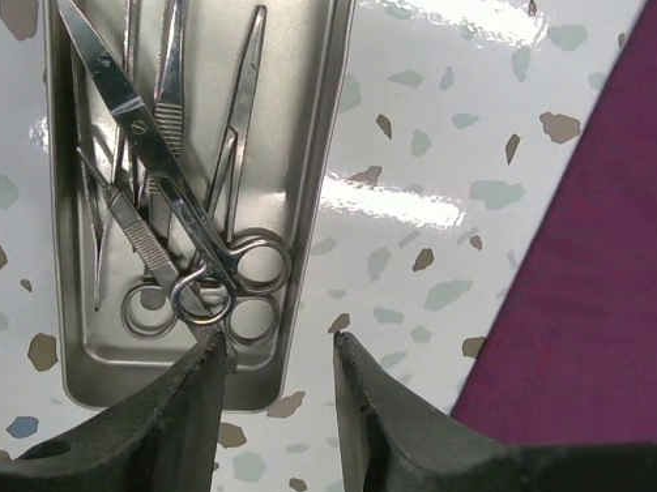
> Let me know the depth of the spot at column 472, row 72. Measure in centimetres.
The spot at column 472, row 72 sits about 19.9 centimetres away.
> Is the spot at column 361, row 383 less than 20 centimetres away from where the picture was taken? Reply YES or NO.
YES
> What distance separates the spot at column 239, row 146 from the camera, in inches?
Its depth is about 7.6 inches.
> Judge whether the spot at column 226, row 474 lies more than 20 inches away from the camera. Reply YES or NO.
NO
